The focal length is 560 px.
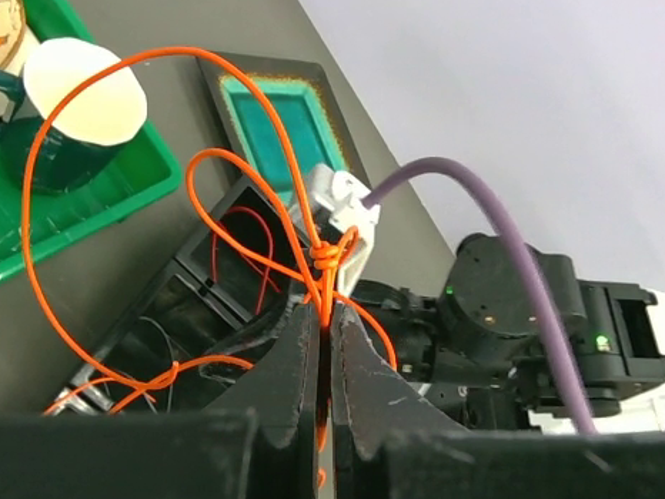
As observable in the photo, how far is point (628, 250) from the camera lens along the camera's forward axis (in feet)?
2.47

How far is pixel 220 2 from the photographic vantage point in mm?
688

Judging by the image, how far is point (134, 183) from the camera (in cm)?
49.8

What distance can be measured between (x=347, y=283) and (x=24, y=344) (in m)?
0.25

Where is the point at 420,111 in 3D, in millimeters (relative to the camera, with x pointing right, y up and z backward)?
(128, 202, -817)

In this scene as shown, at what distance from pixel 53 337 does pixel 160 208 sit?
0.16 meters

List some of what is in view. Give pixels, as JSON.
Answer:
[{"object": "orange cable", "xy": [37, 146]}]

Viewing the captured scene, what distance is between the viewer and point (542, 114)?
73.4 cm

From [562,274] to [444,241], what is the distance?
564 millimetres

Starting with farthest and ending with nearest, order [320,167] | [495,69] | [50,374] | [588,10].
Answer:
1. [495,69]
2. [588,10]
3. [50,374]
4. [320,167]

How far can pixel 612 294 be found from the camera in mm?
347

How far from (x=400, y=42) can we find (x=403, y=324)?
22.37 inches

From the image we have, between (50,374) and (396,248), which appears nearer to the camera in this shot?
(50,374)

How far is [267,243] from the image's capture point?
0.54 m

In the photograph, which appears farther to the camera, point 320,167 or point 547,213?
point 547,213

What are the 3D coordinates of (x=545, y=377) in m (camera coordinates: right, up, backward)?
(0.127, -0.076, -0.334)

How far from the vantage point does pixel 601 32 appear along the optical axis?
2.167 feet

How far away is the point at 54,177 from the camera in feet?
1.34
